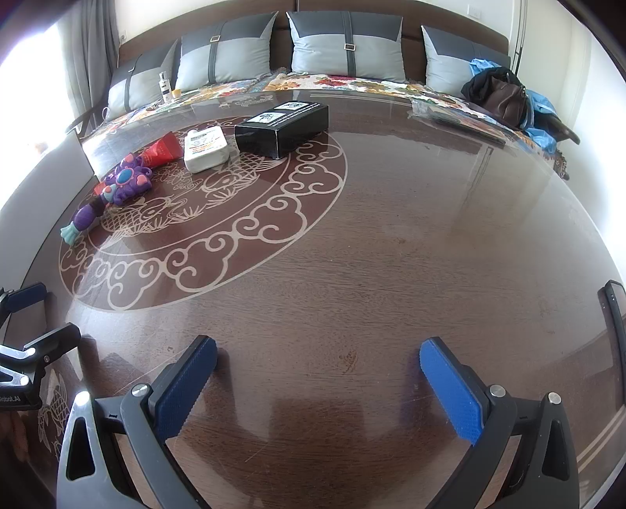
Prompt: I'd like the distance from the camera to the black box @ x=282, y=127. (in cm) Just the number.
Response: 19.6

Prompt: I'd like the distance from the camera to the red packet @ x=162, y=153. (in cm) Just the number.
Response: 21.7

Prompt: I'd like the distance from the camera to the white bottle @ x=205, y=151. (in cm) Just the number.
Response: 20.6

